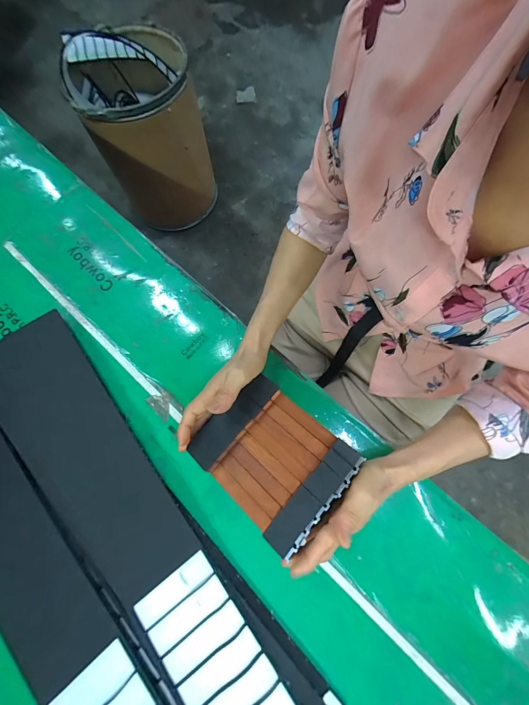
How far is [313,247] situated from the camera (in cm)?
37.3

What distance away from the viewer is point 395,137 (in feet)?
0.62

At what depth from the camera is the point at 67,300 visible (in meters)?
0.43

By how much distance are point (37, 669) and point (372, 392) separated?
52.5 centimetres

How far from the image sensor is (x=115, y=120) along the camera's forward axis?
2.662 ft

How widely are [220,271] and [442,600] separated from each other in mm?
1136

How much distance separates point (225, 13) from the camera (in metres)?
1.77

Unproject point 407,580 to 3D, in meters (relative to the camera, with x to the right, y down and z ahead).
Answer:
(0.163, 0.259, 0.329)

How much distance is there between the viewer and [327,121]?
0.24 meters

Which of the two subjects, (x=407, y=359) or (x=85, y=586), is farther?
(x=407, y=359)

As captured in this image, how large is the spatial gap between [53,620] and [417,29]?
1.912 feet

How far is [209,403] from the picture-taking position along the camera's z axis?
31.8cm

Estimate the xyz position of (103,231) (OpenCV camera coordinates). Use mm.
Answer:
(-260, -195, 465)

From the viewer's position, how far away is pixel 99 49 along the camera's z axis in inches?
33.42

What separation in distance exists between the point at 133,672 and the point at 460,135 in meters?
0.52

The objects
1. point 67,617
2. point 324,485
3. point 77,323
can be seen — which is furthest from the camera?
point 77,323

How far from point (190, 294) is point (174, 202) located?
102.1 centimetres

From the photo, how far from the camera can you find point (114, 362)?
1.312 ft

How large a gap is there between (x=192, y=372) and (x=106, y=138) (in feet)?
2.86

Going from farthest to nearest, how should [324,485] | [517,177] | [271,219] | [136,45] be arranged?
1. [271,219]
2. [136,45]
3. [324,485]
4. [517,177]

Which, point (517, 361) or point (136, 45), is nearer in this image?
point (517, 361)

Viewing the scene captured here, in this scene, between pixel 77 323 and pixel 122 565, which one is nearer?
pixel 122 565

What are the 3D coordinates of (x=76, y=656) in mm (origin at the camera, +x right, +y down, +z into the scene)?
(-195, 317, 300)
